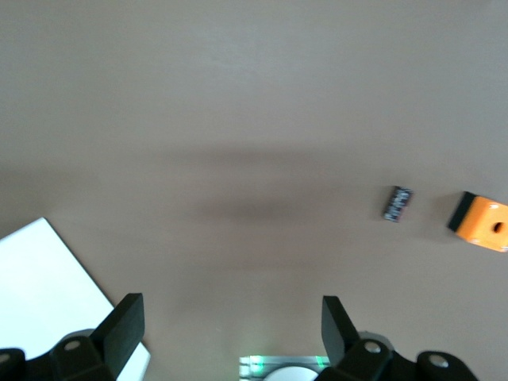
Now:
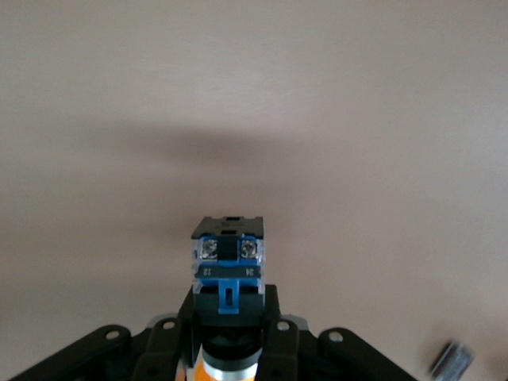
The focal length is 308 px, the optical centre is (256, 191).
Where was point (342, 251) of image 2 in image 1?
[293, 115]
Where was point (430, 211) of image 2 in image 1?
[358, 77]
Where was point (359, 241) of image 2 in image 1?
[305, 106]
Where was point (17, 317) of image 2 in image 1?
[74, 183]
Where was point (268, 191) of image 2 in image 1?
[230, 72]
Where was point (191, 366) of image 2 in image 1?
on the gripper
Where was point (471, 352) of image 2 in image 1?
[413, 196]
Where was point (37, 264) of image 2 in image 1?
[81, 143]
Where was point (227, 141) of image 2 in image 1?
[196, 37]
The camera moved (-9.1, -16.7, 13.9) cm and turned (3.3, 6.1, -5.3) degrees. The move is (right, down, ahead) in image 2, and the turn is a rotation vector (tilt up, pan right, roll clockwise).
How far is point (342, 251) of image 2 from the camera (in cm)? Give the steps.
Same point in image 1: (293, 115)
Lens distortion: small
With the camera's turn undone = (293, 115) rotated by (-3.3, -6.1, 5.3) degrees = (266, 136)
Parallax in y = 136 − 251 = -115 px
Pixels from centre = 136 − 191 = -55 px
Depth = (focal length × move down − pixels from centre × move ahead) ÷ parallax = (308 × (-16.7) − (-55) × 13.9) ÷ (-115) = (-5143.6 − (-764.5)) ÷ (-115) = -4379.1 ÷ (-115) = 38.1 cm
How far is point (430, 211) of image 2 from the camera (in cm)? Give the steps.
Same point in image 1: (358, 77)
Lens distortion: small
With the camera's turn undone = (358, 77) rotated by (-3.3, -6.1, 5.3) degrees = (330, 108)
Parallax in y = 108 − 211 = -103 px
Pixels from centre = 108 − 191 = -83 px
Depth = (focal length × move down − pixels from centre × move ahead) ÷ parallax = (308 × (-16.7) − (-83) × 13.9) ÷ (-103) = (-5143.6 − (-1153.7)) ÷ (-103) = -3989.9 ÷ (-103) = 38.7 cm
